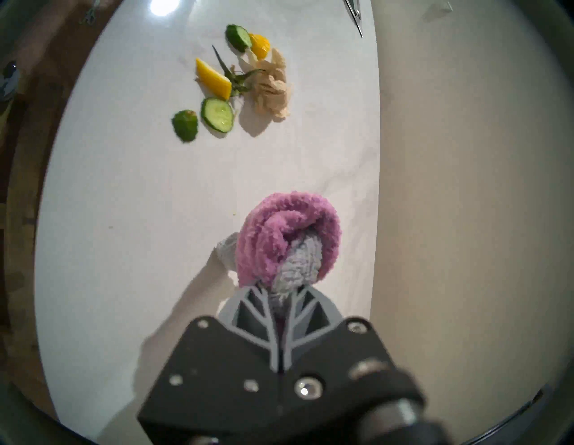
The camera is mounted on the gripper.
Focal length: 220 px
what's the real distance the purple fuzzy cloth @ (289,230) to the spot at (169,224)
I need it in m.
0.090
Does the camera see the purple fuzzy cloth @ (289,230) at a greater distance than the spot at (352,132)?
no
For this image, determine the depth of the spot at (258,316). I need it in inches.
3.2
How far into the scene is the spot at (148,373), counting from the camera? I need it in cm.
12.7
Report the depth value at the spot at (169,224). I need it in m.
0.144
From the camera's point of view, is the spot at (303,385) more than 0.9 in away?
yes
